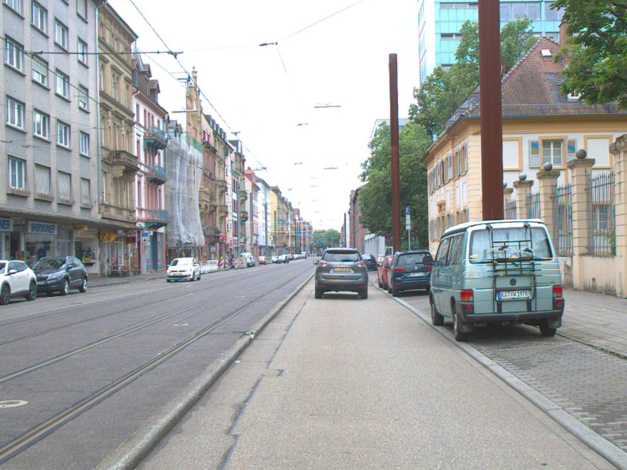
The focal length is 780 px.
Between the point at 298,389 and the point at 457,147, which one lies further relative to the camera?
the point at 457,147

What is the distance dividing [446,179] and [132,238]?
27.2 m

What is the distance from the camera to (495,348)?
12539 mm

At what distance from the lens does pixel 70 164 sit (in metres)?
49.9

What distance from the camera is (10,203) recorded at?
133ft

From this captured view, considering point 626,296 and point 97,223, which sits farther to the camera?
point 97,223

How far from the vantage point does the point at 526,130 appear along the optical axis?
1541 inches

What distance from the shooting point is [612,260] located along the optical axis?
21.3m

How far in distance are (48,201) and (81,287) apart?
1045 cm

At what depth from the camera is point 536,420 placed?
285 inches

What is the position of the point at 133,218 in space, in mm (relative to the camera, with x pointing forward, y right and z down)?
(64718, -14673, -1323)

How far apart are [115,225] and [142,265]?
6472mm

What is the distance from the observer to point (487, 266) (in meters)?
12.9

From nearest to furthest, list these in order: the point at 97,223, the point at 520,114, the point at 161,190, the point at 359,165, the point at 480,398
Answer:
the point at 480,398 → the point at 520,114 → the point at 97,223 → the point at 359,165 → the point at 161,190

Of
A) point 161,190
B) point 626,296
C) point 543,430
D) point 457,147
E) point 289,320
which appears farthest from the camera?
point 161,190

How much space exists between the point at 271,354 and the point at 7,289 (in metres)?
18.9

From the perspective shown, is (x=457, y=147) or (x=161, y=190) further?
(x=161, y=190)

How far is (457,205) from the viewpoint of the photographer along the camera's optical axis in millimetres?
43247

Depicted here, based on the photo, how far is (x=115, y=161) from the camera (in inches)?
2315

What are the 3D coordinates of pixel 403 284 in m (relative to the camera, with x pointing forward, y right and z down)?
(27.83, 3.22, 1.68)

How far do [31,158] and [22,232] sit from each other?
3.87 m

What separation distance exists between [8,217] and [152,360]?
97.9 ft

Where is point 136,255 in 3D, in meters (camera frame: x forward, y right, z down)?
(65.24, -14.55, 1.66)
